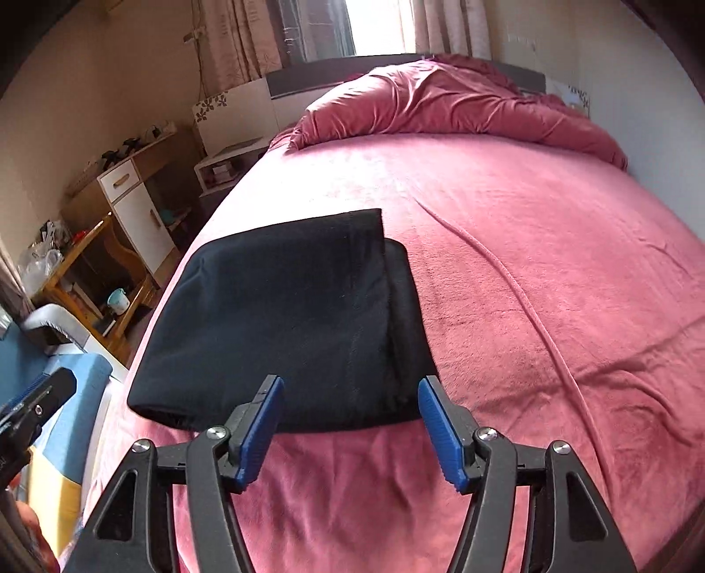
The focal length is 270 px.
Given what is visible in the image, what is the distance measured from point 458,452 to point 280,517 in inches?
7.68

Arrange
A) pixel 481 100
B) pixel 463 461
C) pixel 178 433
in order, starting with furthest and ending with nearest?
1. pixel 481 100
2. pixel 178 433
3. pixel 463 461

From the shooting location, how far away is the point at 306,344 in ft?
0.688

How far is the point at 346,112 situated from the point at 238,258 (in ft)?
2.790

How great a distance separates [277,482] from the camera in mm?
197

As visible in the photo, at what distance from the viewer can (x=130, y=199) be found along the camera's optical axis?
3.236ft

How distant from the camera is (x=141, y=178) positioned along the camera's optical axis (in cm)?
105.7

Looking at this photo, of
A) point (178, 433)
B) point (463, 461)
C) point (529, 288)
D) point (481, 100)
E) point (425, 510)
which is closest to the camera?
point (463, 461)

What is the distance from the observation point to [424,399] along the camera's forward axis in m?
0.108

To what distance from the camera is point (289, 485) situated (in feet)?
0.642

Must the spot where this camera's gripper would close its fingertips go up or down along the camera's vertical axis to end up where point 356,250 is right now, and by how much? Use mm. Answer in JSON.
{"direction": "up", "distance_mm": 91}

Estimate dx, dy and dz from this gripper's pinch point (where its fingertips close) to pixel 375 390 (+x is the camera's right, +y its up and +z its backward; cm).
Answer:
(1.5, -1.7, -4.0)

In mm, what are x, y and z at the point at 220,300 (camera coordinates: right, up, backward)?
(-135, 7, -261)

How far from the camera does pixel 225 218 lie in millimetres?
565

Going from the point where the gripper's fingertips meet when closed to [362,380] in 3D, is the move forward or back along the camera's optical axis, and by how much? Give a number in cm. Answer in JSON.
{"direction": "forward", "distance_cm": 4.5}

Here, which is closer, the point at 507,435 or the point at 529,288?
the point at 507,435

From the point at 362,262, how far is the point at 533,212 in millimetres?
387

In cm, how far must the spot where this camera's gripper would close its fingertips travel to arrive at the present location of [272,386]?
4.0

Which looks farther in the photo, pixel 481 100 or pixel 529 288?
pixel 481 100

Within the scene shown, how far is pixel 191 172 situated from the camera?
5.180ft

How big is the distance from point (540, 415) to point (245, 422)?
0.251 m

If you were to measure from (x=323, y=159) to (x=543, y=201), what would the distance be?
60.6cm

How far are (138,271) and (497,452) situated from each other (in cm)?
154.6

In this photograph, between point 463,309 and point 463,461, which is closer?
point 463,461

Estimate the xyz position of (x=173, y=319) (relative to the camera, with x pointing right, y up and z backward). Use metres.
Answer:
(-0.194, -0.013, -0.252)

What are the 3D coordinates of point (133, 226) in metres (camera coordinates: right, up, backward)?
(-1.131, 0.422, -1.037)

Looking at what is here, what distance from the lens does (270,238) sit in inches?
11.16
